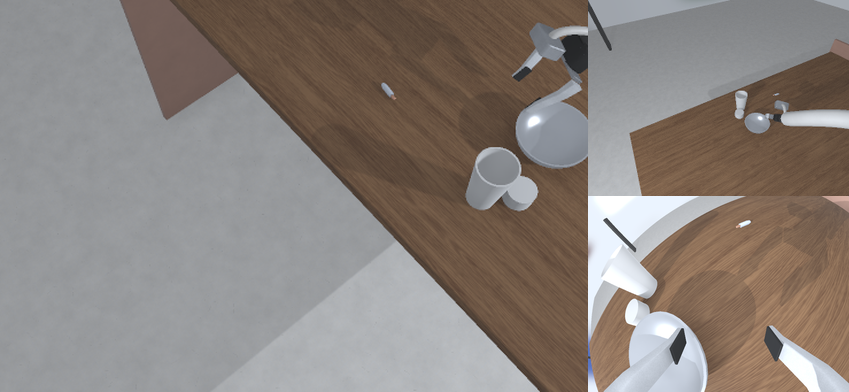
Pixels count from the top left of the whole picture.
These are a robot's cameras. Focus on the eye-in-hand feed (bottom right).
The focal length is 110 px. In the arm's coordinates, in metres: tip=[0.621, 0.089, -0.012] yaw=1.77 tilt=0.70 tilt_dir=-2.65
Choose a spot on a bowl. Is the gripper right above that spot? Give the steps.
Bowl: pixel (689, 360)
Spot straight below the gripper: (731, 337)
Offset right in the image ≈ -0.058 m
Offset up in the image ≈ -0.033 m
Image right, in the arm's axes = (cos(yaw), sin(yaw)) = (cos(1.77), sin(1.77)) = (-0.198, 0.980)
Image up, in the arm's axes = (-sin(yaw), cos(yaw)) = (-0.980, -0.198)
Move = offset right × image right + offset up × image up = -0.058 × (-0.198, 0.980) + (-0.033) × (-0.980, -0.198) = (0.044, -0.050) m
Goal = tip + move = (0.621, 0.089) + (0.044, -0.050) = (0.665, 0.039) m
Length of the move = √(0.044² + (-0.050)²) = 0.067 m
Lined up (within 0.02 m)? 0.067 ≥ 0.02, so no
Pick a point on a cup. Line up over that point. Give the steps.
Cup: pixel (628, 273)
Spot straight below the gripper: (731, 337)
Offset right in the image ≈ -0.148 m
Offset up in the image ≈ 0.084 m
Image right, in the arm's axes = (cos(yaw), sin(yaw)) = (cos(1.77), sin(1.77)) = (-0.198, 0.980)
Image up, in the arm's axes = (-sin(yaw), cos(yaw)) = (-0.980, -0.198)
Move = offset right × image right + offset up × image up = -0.148 × (-0.198, 0.980) + 0.084 × (-0.980, -0.198) = (-0.053, -0.162) m
Goal = tip + move = (0.621, 0.089) + (-0.053, -0.162) = (0.568, -0.073) m
Length of the move = √((-0.053)² + (-0.162)²) = 0.170 m
Lined up already (within 0.02 m)? 0.170 ≥ 0.02, so no
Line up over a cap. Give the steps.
Cap: pixel (636, 312)
Spot straight below the gripper: (731, 337)
Offset right in the image ≈ -0.161 m
Offset up in the image ≈ 0.032 m
Image right, in the arm's axes = (cos(yaw), sin(yaw)) = (cos(1.77), sin(1.77)) = (-0.198, 0.980)
Image up, in the arm's axes = (-sin(yaw), cos(yaw)) = (-0.980, -0.198)
Move = offset right × image right + offset up × image up = -0.161 × (-0.198, 0.980) + 0.032 × (-0.980, -0.198) = (0.001, -0.164) m
Goal = tip + move = (0.621, 0.089) + (0.001, -0.164) = (0.622, -0.075) m
Length of the move = √(0.001² + (-0.164)²) = 0.164 m
Lined up already (within 0.02 m)? 0.164 ≥ 0.02, so no
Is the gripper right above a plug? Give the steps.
Plug: pixel (743, 224)
Spot straight below the gripper: (731, 337)
Offset right in the image ≈ 0.045 m
Offset up in the image ≈ 0.224 m
Image right, in the arm's axes = (cos(yaw), sin(yaw)) = (cos(1.77), sin(1.77)) = (-0.198, 0.980)
Image up, in the arm's axes = (-sin(yaw), cos(yaw)) = (-0.980, -0.198)
Move = offset right × image right + offset up × image up = 0.045 × (-0.198, 0.980) + 0.224 × (-0.980, -0.198) = (-0.228, 0.000) m
Goal = tip + move = (0.621, 0.089) + (-0.228, 0.000) = (0.393, 0.089) m
Length of the move = √((-0.228)² + 0.000²) = 0.228 m
Lined up (within 0.02 m)? 0.228 ≥ 0.02, so no
